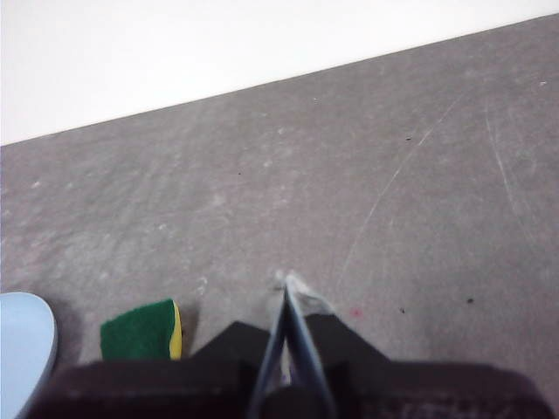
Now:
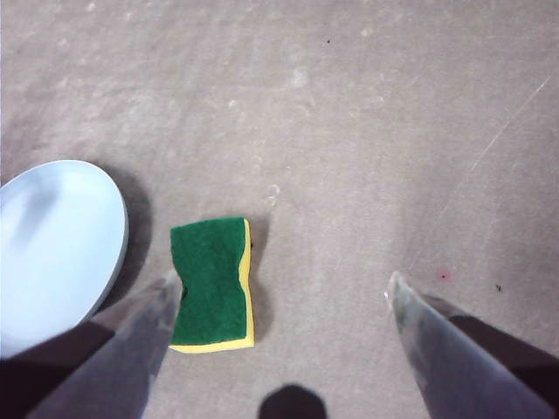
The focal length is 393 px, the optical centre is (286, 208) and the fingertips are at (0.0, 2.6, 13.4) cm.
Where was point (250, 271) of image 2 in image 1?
[182, 353]
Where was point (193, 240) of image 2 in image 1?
[123, 327]
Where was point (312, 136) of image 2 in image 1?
[232, 235]
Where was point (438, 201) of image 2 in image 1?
[340, 258]
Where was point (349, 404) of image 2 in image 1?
out of view
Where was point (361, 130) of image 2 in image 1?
[272, 223]
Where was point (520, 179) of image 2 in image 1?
[397, 231]
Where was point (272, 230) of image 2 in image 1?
[202, 315]
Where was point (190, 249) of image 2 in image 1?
[120, 336]
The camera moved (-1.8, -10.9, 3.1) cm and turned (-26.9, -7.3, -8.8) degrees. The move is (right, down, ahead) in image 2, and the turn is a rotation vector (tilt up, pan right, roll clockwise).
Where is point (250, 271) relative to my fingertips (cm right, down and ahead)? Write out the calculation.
In image 1: (182, 353)
Lens distortion: small
Corrected for the turn = (182, 353) rotated by (26.9, 7.3, 8.8) degrees = (233, 149)
Parallax in y = 149 - 271 = -122 px
Pixels from centre = 149 - 208 = -59 px
Depth = (focal length * move down - pixels from centre * move ahead) / parallax = (393 * (-10.9) - (-59) * 3.1) / (-122) = (-4283.7 - (-182.9)) / (-122) = -4100.8 / (-122) = 33.6 cm
Right of the camera = (x - centre x) * depth / focal length = (250 - 286) * 33.6 / 393 = -3.1 cm
Down from the camera = (y - centre y) * depth / focal length = (271 - 208) * 33.6 / 393 = 5.4 cm
Offset = (right, down, depth) - fingertips = (-3.1, 5.4, 33.6) - (0.0, 2.6, 13.4) = (-3.1, 2.8, 20.2) cm
If I closed now, would that point be between the fingertips? no
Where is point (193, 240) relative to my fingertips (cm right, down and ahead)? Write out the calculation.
In image 1: (123, 327)
Lens distortion: small
Corrected for the turn = (123, 327) rotated by (26.9, 7.3, 8.8) degrees = (180, 117)
Parallax in y = 117 - 240 = -123 px
Pixels from centre = 117 - 208 = -91 px
Depth = (focal length * move down - pixels from centre * move ahead) / parallax = (393 * (-10.9) - (-91) * 3.1) / (-123) = (-4283.7 - (-282.1)) / (-123) = -4001.6 / (-123) = 32.5 cm
Right of the camera = (x - centre x) * depth / focal length = (193 - 286) * 32.5 / 393 = -7.7 cm
Down from the camera = (y - centre y) * depth / focal length = (240 - 208) * 32.5 / 393 = 2.6 cm
Offset = (right, down, depth) - fingertips = (-7.7, 2.6, 32.5) - (0.0, 2.6, 13.4) = (-7.7, 0.0, 19.1) cm
If I closed now, would that point be between the fingertips? no
